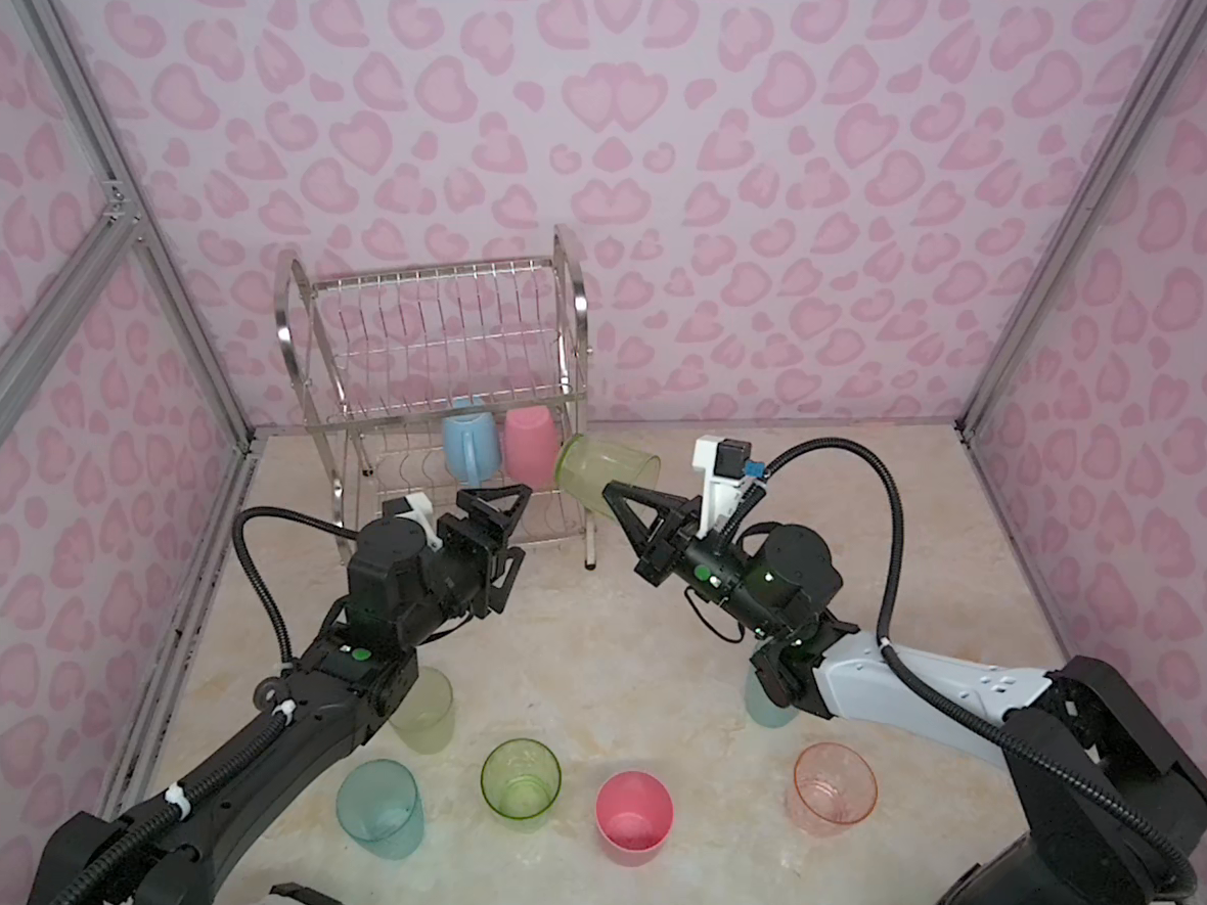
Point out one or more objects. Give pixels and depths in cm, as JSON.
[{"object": "clear peach plastic cup", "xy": [832, 787], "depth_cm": 85.8}, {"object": "chrome wire dish rack", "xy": [478, 345], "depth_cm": 117.3}]
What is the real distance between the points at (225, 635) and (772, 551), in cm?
74.1
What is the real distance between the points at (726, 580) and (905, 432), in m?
0.676
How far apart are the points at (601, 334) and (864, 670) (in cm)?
67.3
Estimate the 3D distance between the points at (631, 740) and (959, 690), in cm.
45.1
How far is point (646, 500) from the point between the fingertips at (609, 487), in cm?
4.7
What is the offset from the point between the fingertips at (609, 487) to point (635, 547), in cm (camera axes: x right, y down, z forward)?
2.5, 5.9, -1.9
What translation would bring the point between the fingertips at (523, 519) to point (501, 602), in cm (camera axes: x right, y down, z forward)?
-2.0, 8.4, -2.8
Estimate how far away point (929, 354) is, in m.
1.166
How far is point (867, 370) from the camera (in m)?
1.195
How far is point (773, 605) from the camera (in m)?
0.658
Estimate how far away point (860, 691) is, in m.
0.612
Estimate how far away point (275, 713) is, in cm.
54.3
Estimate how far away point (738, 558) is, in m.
0.706
